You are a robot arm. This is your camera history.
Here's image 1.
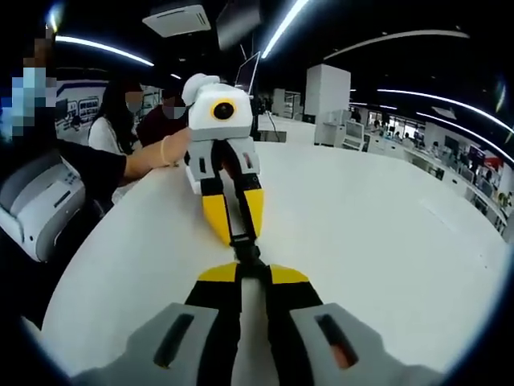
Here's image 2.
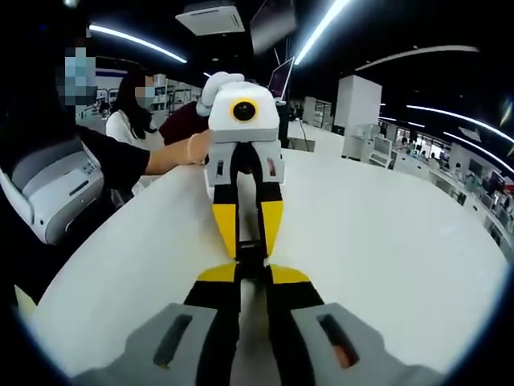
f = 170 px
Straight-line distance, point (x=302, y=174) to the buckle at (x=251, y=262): 0.280 m.
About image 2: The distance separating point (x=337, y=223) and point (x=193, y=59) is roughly 5.654 m.
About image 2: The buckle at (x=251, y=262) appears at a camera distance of 0.136 m.
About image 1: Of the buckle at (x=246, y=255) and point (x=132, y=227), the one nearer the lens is the buckle at (x=246, y=255).
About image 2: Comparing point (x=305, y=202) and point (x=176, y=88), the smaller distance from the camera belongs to point (x=305, y=202).
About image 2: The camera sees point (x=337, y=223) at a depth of 0.208 m.
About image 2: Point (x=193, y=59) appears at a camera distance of 3.660 m.
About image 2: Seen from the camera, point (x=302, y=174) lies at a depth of 0.373 m.
